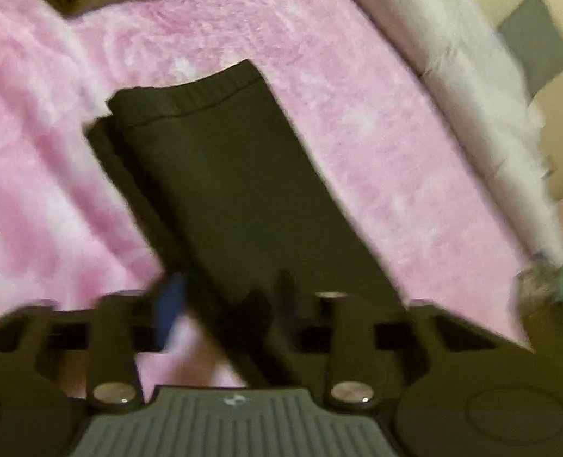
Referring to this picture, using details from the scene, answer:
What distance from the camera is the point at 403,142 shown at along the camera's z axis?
1.732 ft

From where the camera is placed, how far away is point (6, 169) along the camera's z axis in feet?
0.38

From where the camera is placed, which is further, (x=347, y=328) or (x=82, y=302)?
(x=82, y=302)

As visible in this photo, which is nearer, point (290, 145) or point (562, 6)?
point (290, 145)

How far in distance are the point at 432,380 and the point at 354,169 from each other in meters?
0.31

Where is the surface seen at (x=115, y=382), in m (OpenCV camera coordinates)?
(-0.028, 0.028, 0.064)

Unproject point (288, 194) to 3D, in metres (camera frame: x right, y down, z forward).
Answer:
(0.004, -0.019, 0.223)

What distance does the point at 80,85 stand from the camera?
0.16 m

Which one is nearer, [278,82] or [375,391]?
[375,391]

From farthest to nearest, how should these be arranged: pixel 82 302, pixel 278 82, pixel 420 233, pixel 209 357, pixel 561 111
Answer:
pixel 561 111, pixel 420 233, pixel 278 82, pixel 209 357, pixel 82 302

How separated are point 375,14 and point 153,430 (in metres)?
0.88

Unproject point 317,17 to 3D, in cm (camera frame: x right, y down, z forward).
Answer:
(5.4, -28.2, 49.5)

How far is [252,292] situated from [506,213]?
37.61 inches

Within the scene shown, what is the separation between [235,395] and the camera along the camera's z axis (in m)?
0.07

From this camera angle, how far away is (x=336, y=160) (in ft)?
1.13

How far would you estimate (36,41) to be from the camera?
0.476ft

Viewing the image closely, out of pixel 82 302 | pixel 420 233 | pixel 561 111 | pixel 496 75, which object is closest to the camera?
pixel 82 302

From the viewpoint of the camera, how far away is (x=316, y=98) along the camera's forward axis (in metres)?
0.37

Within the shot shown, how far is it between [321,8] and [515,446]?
0.60 m

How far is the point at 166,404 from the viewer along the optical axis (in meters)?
0.06

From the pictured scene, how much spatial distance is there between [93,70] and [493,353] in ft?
0.63

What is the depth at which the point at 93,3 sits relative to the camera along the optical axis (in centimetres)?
17.8

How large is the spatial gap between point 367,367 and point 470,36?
1.49 meters
